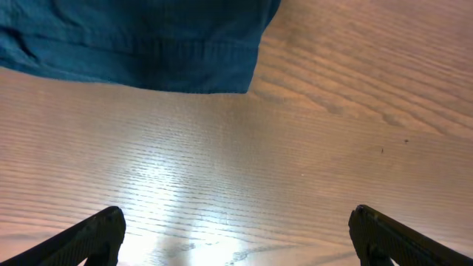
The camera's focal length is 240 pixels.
* **Image up/down needed from the gripper axis for the garment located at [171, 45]:** up
